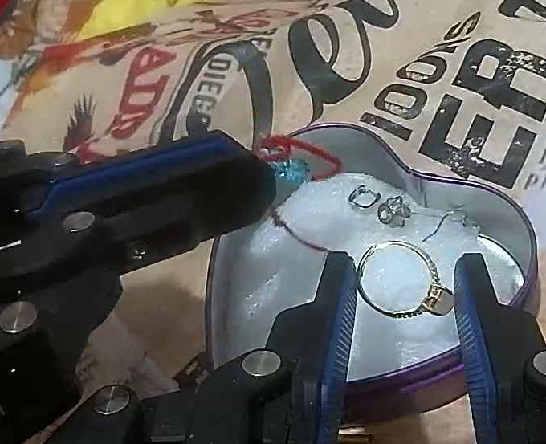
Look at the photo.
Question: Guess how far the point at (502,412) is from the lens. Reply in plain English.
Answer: The point at (502,412) has a depth from the camera of 0.068 m.

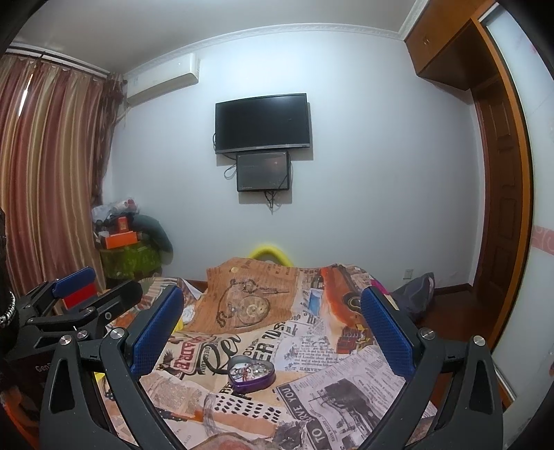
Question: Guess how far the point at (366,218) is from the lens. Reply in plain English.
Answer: The point at (366,218) has a depth from the camera of 1.529 m.

